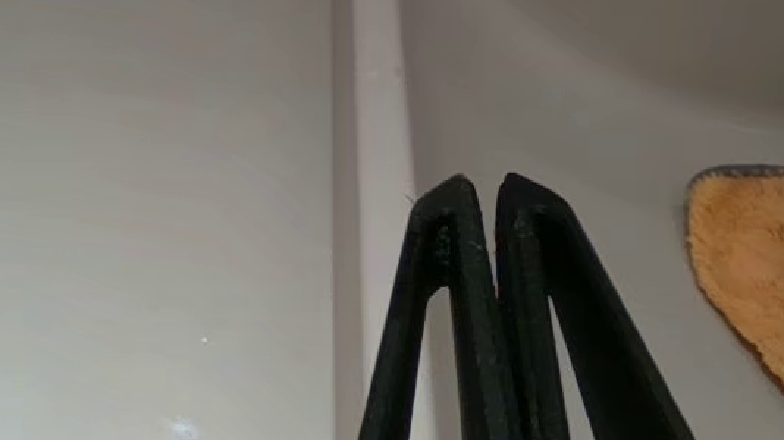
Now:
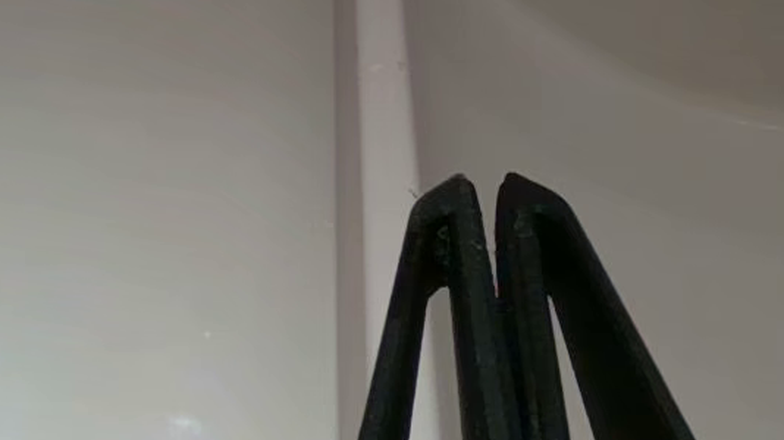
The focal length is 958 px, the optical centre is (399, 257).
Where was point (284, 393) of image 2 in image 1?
[280, 398]
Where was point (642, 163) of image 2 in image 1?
[638, 168]
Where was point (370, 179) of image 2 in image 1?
[367, 184]
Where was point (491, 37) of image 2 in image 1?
[487, 43]
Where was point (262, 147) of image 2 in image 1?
[259, 152]
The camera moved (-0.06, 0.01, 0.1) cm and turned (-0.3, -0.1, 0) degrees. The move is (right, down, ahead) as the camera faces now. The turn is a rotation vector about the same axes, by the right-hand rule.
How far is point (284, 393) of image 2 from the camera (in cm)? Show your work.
Match in image 1: (280, 398)
Lens distortion: small
With the camera's turn undone = (280, 398) rotated by (0.3, 0.1, 0) degrees = (282, 393)
Disparity in x = 282 - 284 = -2 px, too small to triangulate
Depth ~ 28.8 cm
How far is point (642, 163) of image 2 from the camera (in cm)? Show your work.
Match in image 1: (638, 168)
Lens distortion: small
With the camera's turn undone = (638, 168) rotated by (0.3, 0.1, 0) degrees = (640, 163)
Disparity in x = 640 - 642 = -2 px, too small to triangulate
Depth ~ 44.7 cm
